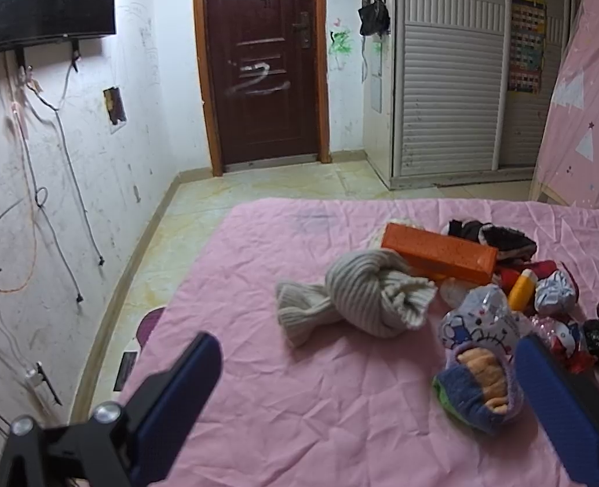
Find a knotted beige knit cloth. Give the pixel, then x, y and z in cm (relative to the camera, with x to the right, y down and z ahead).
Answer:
[362, 300], at (4.2, 3.8, 23.5)

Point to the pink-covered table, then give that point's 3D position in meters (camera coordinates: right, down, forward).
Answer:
[339,444], at (0.019, 0.117, 0.184)

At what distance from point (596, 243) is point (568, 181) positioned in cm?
143.1

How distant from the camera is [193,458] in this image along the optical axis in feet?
0.60

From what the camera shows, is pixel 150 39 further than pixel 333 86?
No

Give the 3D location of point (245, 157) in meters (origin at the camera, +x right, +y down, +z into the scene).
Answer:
(-0.420, -0.646, 2.649)

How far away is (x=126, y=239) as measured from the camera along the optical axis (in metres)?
1.64

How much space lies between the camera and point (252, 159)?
2.67m

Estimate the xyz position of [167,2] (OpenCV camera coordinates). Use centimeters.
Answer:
(-98.8, -160.3, 191.7)

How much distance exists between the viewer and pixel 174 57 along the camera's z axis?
214.4 centimetres

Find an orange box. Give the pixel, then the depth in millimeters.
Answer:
(441, 253), 254 millimeters

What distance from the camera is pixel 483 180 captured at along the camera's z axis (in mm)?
2156

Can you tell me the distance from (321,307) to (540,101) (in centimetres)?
254.8

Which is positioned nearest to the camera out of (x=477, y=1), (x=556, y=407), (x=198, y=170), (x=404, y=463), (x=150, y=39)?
(x=556, y=407)

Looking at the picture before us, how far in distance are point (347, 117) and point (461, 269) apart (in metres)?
2.47

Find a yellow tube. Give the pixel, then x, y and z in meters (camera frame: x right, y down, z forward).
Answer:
[522,289], at (0.162, 0.035, 0.225)

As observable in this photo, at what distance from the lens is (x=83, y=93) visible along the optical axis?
3.980 ft

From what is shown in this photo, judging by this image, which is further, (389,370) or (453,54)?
(453,54)

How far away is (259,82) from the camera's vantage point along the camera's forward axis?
2364 millimetres

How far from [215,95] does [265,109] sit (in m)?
0.38

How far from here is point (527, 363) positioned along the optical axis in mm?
89
